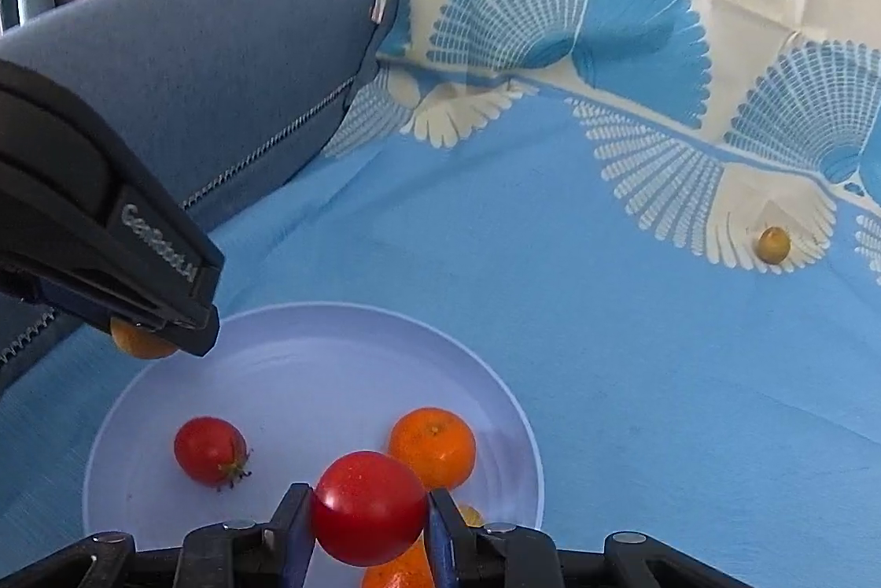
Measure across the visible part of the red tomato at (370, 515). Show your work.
Physical size ≈ 2.5 cm
Edges: (370, 452), (370, 565)
Size in pixels = 565 − 452 = 113 px
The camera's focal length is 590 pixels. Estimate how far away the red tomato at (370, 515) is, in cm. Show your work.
Distance = focal length × physical size / size in pixels = 590 × 2.5 / 113 = 13.1 cm
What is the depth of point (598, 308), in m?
0.329
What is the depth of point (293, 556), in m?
0.102
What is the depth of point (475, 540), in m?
0.101
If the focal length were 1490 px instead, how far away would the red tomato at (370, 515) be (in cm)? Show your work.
Distance = focal length × physical size / size in pixels = 1490 × 2.5 / 113 = 33.0 cm
